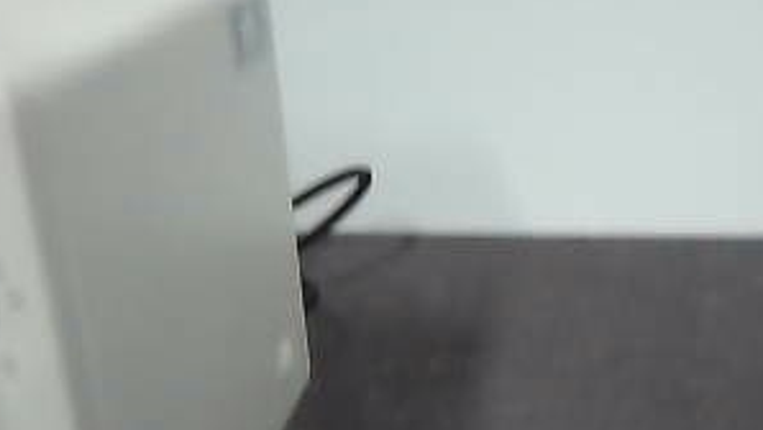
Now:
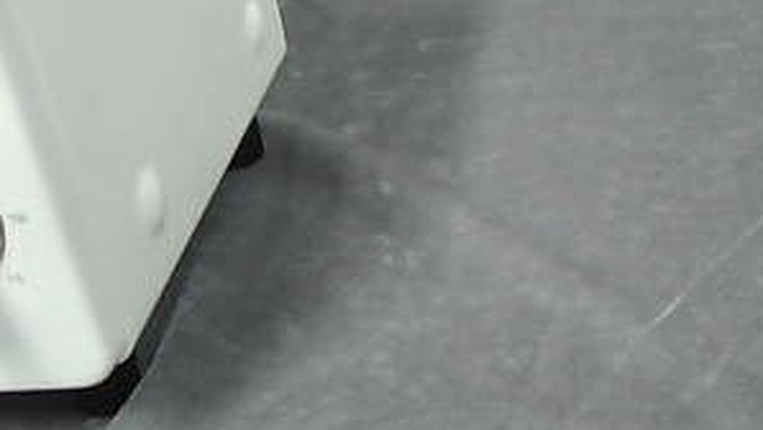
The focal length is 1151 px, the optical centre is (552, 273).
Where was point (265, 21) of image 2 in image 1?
[294, 357]
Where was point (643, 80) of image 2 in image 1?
[638, 414]
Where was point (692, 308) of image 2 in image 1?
out of view
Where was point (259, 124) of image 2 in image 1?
out of view
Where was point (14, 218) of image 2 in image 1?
out of view
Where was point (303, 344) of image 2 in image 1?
out of view
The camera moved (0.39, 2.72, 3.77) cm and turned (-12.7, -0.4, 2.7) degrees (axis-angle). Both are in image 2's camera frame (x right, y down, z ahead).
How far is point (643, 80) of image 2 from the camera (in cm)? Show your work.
In image 1: (638, 414)
Lens distortion: small
With the camera's turn undone = (638, 414) rotated by (12.7, 0.4, -2.7) degrees = (646, 153)
Disparity in y = 153 - 80 = 73 px
Pixels from centre = 153 - 273 = -120 px
Depth = (focal length × move down - pixels from centre × move ahead) / disparity = (1151 × 2.72 - (-120) × 3.77) / 73 = (3130.72 - (-452.4)) / 73 = 3583.12 / 73 = 49.1 cm
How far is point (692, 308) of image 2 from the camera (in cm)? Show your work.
In image 1: out of view, so can't triangulate
Depth ≈ 35.3 cm
